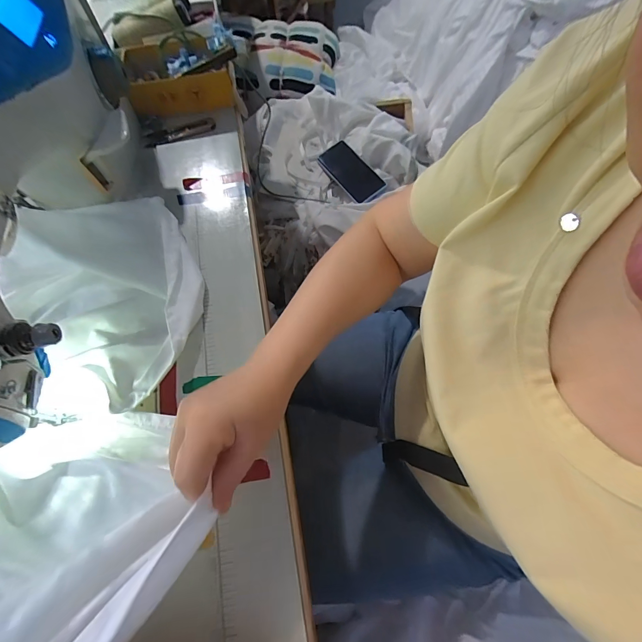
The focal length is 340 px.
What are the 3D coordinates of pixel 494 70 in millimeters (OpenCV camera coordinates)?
(618, -893, 1227)

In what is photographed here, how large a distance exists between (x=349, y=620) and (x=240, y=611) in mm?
368

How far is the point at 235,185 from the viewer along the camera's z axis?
47.1 centimetres

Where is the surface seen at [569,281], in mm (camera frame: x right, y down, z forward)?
(153, -24, 212)

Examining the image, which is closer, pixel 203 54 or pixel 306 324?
pixel 306 324

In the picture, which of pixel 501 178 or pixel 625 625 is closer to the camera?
pixel 625 625

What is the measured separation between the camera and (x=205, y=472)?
9.24 inches

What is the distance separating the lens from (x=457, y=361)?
0.26 metres

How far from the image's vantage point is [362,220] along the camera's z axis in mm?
353

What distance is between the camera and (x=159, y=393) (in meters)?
0.35

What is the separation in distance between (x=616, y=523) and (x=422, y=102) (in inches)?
68.07

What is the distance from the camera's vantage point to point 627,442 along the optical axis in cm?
18.7

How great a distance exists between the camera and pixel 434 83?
4.816 ft

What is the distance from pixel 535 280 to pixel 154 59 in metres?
0.60

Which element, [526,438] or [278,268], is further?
[278,268]

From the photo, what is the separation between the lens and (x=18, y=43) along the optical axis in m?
0.28

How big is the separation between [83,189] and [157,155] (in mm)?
128

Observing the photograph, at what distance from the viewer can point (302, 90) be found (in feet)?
3.51

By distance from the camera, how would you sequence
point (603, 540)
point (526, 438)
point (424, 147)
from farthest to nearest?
point (424, 147) → point (526, 438) → point (603, 540)

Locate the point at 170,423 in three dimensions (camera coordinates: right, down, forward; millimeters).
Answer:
(-140, 96, 320)

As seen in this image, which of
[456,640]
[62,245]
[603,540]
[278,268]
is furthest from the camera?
[278,268]

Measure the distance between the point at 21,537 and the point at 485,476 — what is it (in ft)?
1.32

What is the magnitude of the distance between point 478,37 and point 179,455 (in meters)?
1.69
